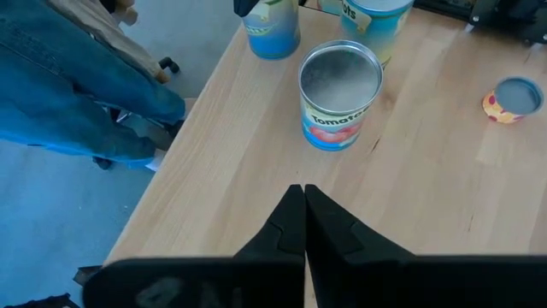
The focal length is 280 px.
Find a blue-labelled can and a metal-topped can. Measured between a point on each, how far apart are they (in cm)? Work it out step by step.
Blue-labelled can: pixel (340, 73), depth: about 22.4 cm
Metal-topped can: pixel (373, 18), depth: about 24.3 cm
Difference in the image plane: about 6.4 cm
Depth difference = 24.3 - 22.4 = 1.9 cm
Total distance = sqrt(difference in the image plane^2 + depth difference^2) = sqrt(6.4^2 + 1.9^2) = 6.7 cm
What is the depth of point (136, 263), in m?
0.034
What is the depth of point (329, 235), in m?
0.065
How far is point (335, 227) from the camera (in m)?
0.069
